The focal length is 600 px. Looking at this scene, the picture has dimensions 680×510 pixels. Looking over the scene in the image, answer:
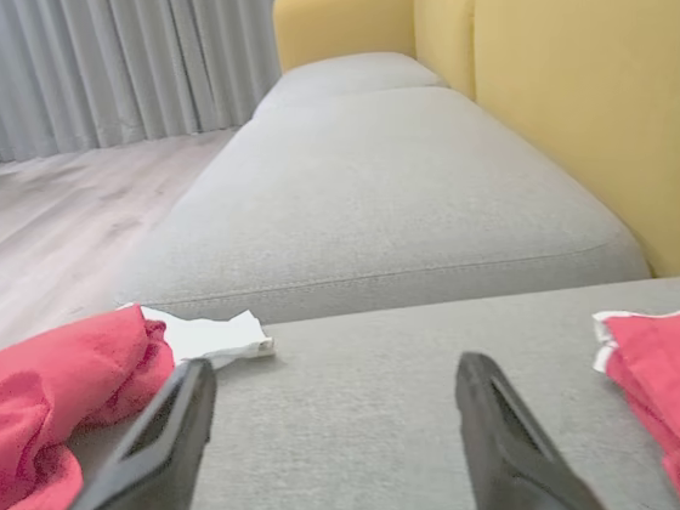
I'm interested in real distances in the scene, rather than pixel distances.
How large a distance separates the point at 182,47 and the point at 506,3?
106.86 inches

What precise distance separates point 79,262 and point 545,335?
1.65 metres

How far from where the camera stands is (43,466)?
9.35 inches

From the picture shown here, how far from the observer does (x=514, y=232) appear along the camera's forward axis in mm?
582

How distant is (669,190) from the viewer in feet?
1.88

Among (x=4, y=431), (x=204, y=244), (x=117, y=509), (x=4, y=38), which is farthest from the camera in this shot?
(x=4, y=38)

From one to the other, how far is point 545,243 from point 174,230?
1.342ft

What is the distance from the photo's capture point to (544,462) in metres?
0.08

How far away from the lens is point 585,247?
571mm

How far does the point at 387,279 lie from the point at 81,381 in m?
0.34

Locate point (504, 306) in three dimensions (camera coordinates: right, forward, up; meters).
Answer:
(0.108, 0.395, -0.035)

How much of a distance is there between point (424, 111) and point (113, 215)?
4.642 ft

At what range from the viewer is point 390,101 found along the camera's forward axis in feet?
4.31

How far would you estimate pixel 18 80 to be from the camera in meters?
3.55

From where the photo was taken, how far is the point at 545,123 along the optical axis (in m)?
0.93

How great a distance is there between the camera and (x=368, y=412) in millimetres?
284

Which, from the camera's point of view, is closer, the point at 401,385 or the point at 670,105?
the point at 401,385

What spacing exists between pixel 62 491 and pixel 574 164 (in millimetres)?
751

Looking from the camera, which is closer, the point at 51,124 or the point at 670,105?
the point at 670,105

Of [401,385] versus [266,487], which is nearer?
[266,487]

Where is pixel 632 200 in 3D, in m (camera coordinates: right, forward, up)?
(0.304, 0.639, 0.055)

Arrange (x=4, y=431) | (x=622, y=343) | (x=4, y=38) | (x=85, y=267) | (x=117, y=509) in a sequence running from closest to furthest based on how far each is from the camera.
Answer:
(x=117, y=509) < (x=4, y=431) < (x=622, y=343) < (x=85, y=267) < (x=4, y=38)

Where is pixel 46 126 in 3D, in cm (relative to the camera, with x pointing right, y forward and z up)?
(-175.3, 364.4, 75.9)
